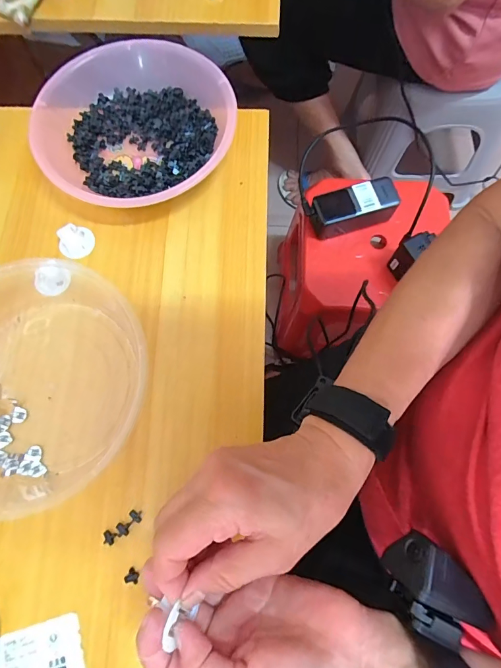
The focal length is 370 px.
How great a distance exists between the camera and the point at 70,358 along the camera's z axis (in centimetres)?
32.4

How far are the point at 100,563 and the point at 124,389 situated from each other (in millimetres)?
130

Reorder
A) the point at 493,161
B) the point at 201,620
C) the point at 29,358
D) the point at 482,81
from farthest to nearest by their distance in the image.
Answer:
the point at 493,161 → the point at 482,81 → the point at 29,358 → the point at 201,620

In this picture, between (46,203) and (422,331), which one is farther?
(46,203)

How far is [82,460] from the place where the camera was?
29.6 centimetres

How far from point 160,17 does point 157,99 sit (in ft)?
0.444

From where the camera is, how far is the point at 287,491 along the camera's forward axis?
19.7 cm

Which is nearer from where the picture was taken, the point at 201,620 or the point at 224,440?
the point at 201,620

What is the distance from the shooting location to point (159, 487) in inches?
11.43

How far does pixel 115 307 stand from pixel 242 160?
0.197 m

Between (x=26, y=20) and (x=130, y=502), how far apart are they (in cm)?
53.9

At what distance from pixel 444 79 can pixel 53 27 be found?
0.592 m

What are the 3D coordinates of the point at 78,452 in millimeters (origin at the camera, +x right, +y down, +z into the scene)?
(-138, 96, 298)

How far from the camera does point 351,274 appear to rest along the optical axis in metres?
0.595

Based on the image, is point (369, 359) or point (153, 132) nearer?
point (369, 359)

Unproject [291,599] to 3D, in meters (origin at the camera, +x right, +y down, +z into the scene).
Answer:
(0.025, 0.163, 0.227)

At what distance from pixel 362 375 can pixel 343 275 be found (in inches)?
15.14

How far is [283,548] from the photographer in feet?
0.642

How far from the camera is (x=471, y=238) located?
10.10 inches

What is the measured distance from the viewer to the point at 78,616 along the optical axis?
26.9cm

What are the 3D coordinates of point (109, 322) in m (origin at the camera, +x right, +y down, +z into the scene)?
(-0.126, -0.010, 0.330)

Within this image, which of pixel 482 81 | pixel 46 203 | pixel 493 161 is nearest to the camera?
pixel 46 203

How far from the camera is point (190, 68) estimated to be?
1.231 feet
